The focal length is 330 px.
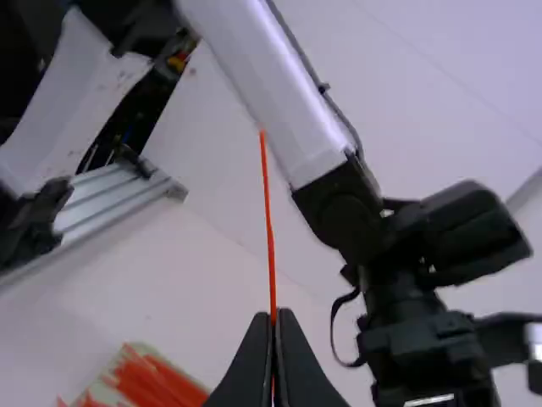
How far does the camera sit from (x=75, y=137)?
0.32m

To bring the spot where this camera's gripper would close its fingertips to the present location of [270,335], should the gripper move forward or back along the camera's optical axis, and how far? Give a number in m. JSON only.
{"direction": "back", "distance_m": 0.018}

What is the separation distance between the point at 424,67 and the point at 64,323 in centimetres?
77.4

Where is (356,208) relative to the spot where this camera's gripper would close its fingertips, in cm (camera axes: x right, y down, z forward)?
(6.0, -3.4, 14.4)

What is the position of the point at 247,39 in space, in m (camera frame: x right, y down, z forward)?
(-0.017, -0.119, 0.235)

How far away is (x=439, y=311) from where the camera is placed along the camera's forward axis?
0.716 feet

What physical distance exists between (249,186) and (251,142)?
0.11m

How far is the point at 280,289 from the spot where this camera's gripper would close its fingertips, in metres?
0.74

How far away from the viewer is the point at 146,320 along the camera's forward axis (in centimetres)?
53.0

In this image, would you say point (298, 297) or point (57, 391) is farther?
point (298, 297)

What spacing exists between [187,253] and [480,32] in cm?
73.6

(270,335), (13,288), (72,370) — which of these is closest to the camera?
(270,335)

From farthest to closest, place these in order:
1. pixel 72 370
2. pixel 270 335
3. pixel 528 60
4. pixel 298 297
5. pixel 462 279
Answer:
1. pixel 298 297
2. pixel 528 60
3. pixel 72 370
4. pixel 462 279
5. pixel 270 335

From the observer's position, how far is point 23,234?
1.424ft

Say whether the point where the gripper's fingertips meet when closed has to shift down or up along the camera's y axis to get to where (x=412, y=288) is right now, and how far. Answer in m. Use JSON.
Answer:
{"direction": "down", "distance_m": 0.022}

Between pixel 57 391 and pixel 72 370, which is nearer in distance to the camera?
pixel 57 391

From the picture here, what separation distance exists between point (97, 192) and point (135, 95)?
1.22 meters

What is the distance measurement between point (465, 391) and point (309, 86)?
0.21 meters

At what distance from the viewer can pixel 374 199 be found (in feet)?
0.79

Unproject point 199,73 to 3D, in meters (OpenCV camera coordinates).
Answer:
(-0.167, -0.307, 0.759)

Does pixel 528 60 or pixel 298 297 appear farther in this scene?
pixel 298 297

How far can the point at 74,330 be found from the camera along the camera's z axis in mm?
450

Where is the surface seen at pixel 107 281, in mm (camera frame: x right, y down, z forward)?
(-271, 121, 542)

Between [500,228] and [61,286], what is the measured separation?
1.795ft

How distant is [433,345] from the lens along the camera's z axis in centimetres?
17.8

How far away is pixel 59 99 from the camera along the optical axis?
29.0 centimetres

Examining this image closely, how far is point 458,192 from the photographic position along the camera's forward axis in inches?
9.38
